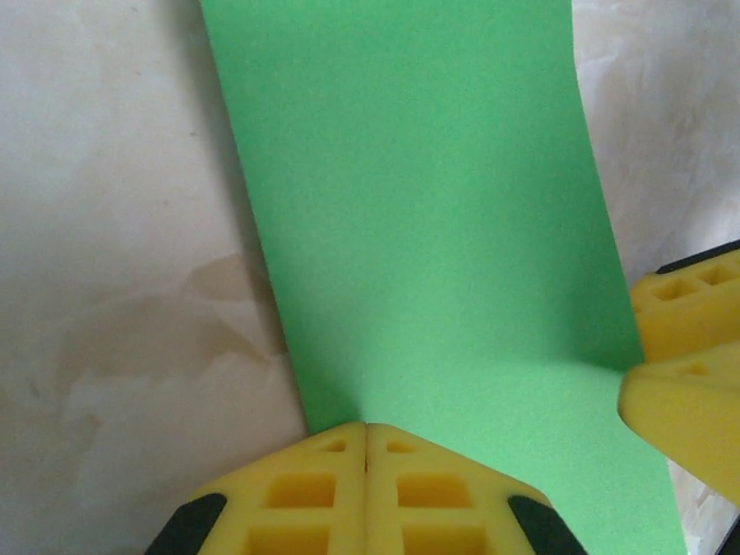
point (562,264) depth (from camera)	4.6 in.
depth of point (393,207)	3.4 in.
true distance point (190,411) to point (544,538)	2.1 in.
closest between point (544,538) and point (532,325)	Point (544,538).
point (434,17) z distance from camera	3.4 in.
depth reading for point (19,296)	2.2 in.
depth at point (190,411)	2.9 in.
